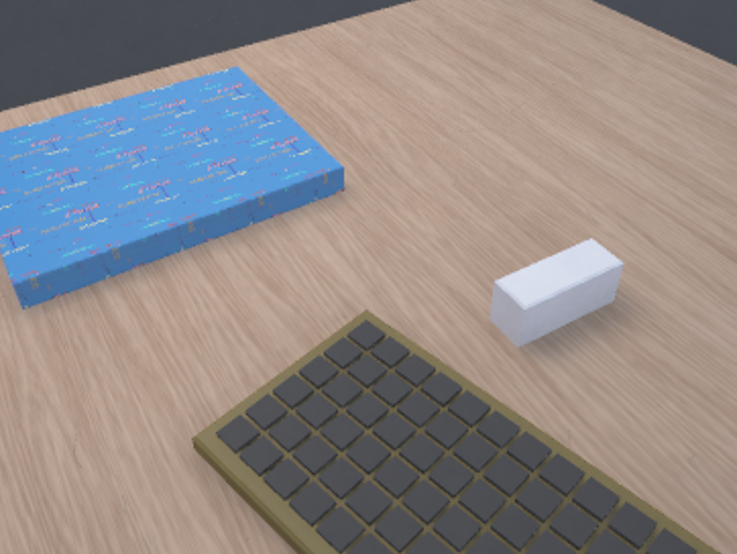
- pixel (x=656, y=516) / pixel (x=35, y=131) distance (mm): 523
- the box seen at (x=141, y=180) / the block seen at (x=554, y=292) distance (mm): 306
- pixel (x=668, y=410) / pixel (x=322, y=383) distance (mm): 191
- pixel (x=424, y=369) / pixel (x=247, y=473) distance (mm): 111
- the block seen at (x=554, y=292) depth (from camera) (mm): 443
